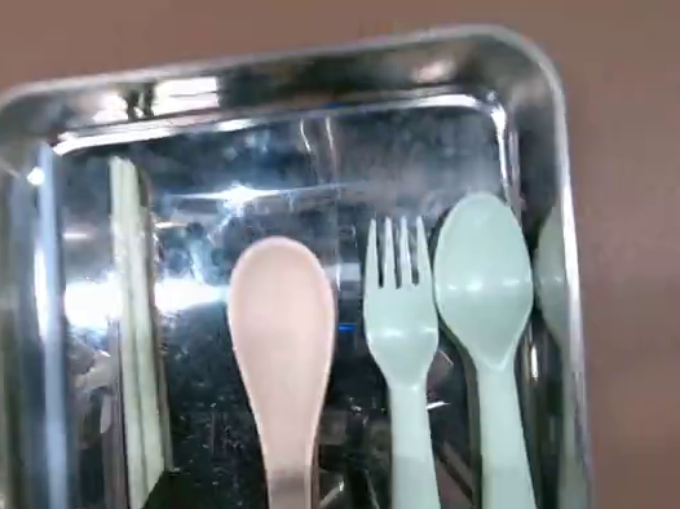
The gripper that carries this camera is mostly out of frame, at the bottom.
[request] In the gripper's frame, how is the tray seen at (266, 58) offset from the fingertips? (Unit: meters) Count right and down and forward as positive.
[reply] -0.001, -0.137, 0.026
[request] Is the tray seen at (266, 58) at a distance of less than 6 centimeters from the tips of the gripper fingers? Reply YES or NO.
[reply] NO
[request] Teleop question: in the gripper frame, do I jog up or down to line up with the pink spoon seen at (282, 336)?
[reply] up
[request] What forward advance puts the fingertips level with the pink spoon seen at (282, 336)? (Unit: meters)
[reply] 0.020
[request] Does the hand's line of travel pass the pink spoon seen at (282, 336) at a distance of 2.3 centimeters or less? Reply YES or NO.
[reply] NO
